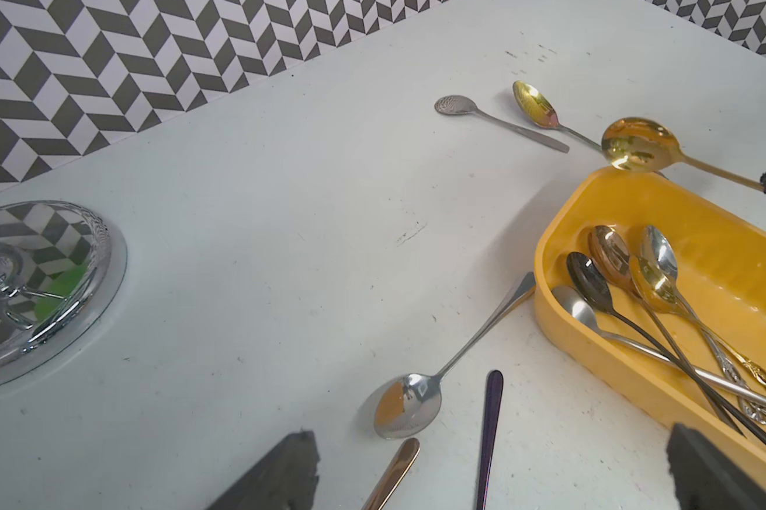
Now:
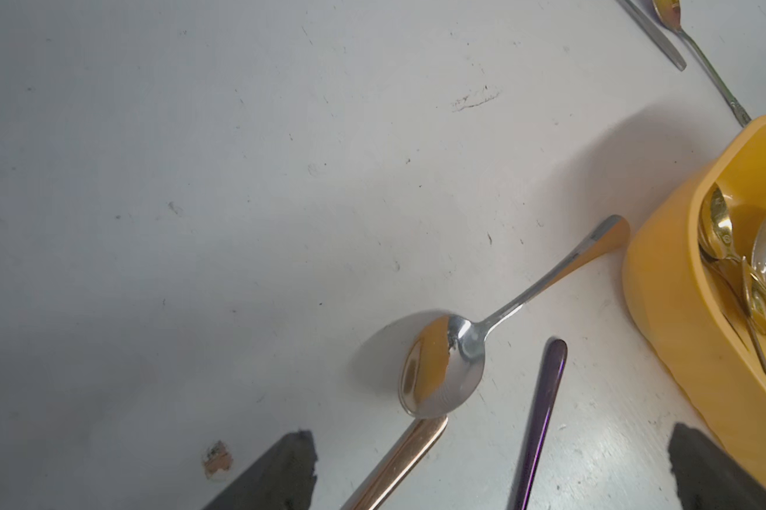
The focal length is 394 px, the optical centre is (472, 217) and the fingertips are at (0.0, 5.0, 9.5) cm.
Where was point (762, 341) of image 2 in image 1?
[675, 324]
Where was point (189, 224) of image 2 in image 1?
[248, 366]
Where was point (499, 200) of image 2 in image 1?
[437, 291]
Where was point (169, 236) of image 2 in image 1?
[239, 376]
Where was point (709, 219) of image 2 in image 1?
[598, 249]
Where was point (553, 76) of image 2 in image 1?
[464, 197]
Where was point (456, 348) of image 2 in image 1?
[410, 394]
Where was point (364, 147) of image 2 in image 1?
[342, 288]
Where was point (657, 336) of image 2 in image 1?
[569, 349]
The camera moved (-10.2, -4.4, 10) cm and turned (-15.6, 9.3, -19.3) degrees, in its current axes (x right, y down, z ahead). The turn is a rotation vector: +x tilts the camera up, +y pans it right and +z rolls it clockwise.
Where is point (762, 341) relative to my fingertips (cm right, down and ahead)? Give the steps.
In image 1: (675, 324)
Lens distortion: small
Corrected for the turn = (675, 324) rotated by (15.6, -9.3, 19.3) degrees = (569, 257)
Parallax in x = 569 - 762 = -193 px
Pixels from centre = 569 - 472 = 97 px
Depth = (focal length × move right - pixels from centre × move ahead) / parallax = (394 × (-10.2) - 97 × 10) / (-193) = (-4018.8 - 970) / (-193) = -4988.8 / (-193) = 25.8 cm
Right of the camera ≈ 18.8 cm
Down from the camera ≈ 7.5 cm
Offset = (right, down, depth) - fingertips = (18.8, 7.5, 25.8) - (0.0, 5.0, 9.5) = (18.8, 2.5, 16.3) cm
Between the fingers? no
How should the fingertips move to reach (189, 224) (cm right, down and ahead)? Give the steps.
In image 1: (248, 366)
Lens distortion: small, but non-square pixels can throw off triangulation
Depth ≈ 17.3 cm
Right of the camera = (x - centre x) × depth / focal length = (189 - 472) × 17.3 / 394 = -12.4 cm
Down from the camera = (y - centre y) × depth / focal length = (224 - 217) × 17.3 / 394 = 0.3 cm
Offset = (right, down, depth) - fingertips = (-12.4, 0.3, 17.3) - (0.0, 5.0, 9.5) = (-12.4, -4.7, 7.8) cm
Between the fingers? no
